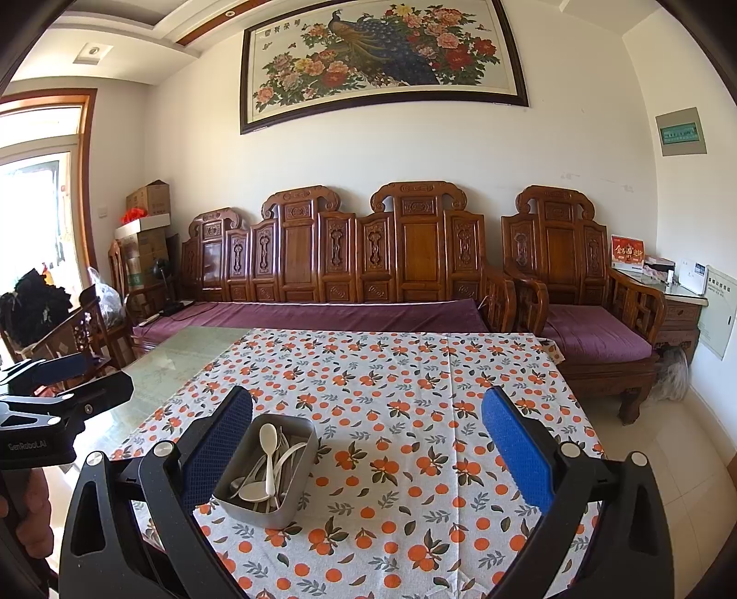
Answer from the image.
Q1. Range to the grey metal tray at (265, 518) in centimeters? Just the number.
A1. 28.9

Q2. Quick check: how far is the grey metal tray at (265, 518) from the surface at (190, 110) in centimeters? Just the number.
A2. 260.0

Q3. Of the surface at (190, 110) and the surface at (332, 437), which one is farther from the camera?
A3. surface at (190, 110)

